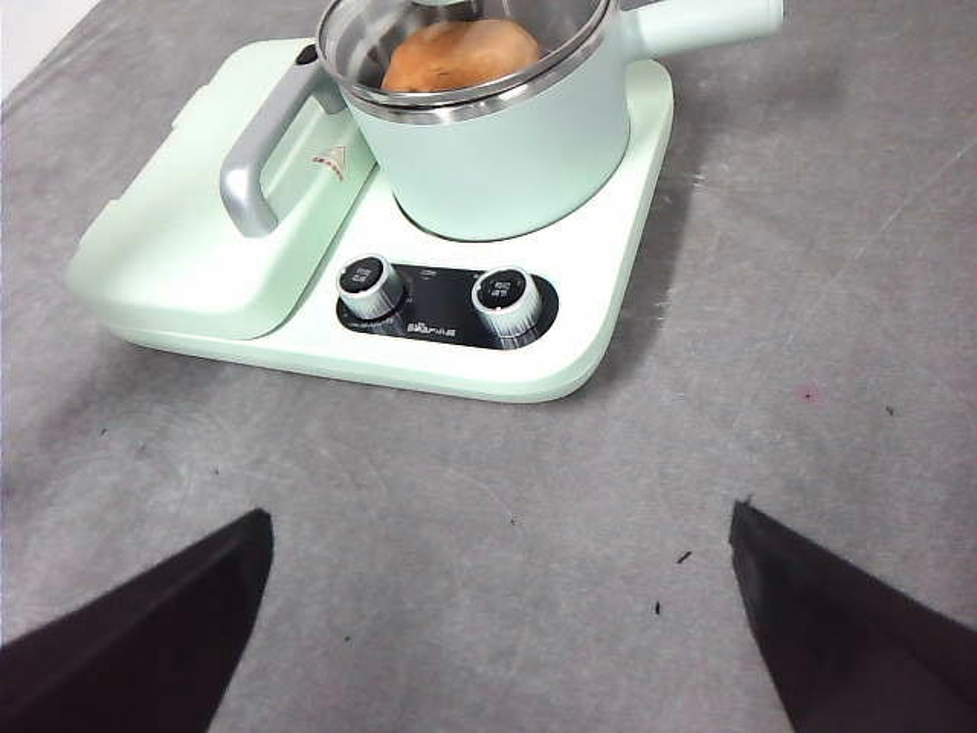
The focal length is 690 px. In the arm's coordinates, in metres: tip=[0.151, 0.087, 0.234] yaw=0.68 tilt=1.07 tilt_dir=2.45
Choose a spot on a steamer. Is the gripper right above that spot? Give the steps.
Steamer: at (504, 153)
Going straight down, the gripper lands: below the image
Error right in the image ~ -0.031 m
Error up in the image ~ 0.245 m
Image right, in the arm's axes = (cos(yaw), sin(yaw)) = (cos(0.68), sin(0.68)) = (0.778, 0.629)
Image up, in the arm's axes = (-sin(yaw), cos(yaw)) = (-0.629, 0.778)
Move = error right * image right + error up * image up = -0.031 * (0.778, 0.629) + 0.245 * (-0.629, 0.778) = (-0.178, 0.171) m
Target = tip + move = (0.151, 0.087) + (-0.178, 0.171) = (-0.027, 0.258) m
Length of the move = sqrt((-0.178)**2 + 0.171**2) = 0.247 m
Lined up (within 0.02 m)? 0.247 >= 0.02, so no
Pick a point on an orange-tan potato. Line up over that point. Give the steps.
Orange-tan potato: at (458, 52)
Going straight down, the gripper lands: below the image
Error right in the image ~ -0.045 m
Error up in the image ~ 0.294 m
Image right, in the arm's axes = (cos(yaw), sin(yaw)) = (cos(0.68), sin(0.68)) = (0.778, 0.629)
Image up, in the arm's axes = (-sin(yaw), cos(yaw)) = (-0.629, 0.778)
Move = error right * image right + error up * image up = -0.045 * (0.778, 0.629) + 0.294 * (-0.629, 0.778) = (-0.220, 0.200) m
Target = tip + move = (0.151, 0.087) + (-0.220, 0.200) = (-0.069, 0.287) m
Length of the move = sqrt((-0.220)**2 + 0.200**2) = 0.297 m
Already lined up (within 0.02 m)? 0.297 >= 0.02, so no
